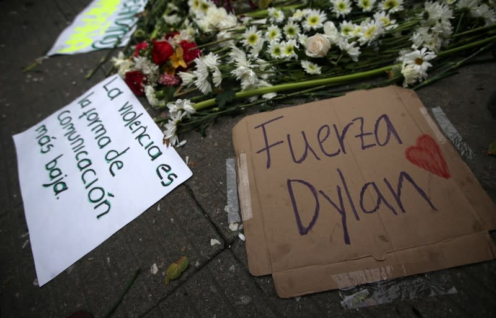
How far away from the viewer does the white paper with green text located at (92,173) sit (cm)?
56.1 centimetres
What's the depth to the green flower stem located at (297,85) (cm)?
54.1 centimetres
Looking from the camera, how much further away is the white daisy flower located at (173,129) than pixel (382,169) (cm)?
8.6 centimetres
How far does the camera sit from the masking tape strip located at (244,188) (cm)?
47.5 centimetres
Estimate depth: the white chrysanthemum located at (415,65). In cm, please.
49.7 centimetres
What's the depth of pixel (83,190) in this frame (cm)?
54.9 centimetres
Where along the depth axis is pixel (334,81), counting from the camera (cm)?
54.2 centimetres
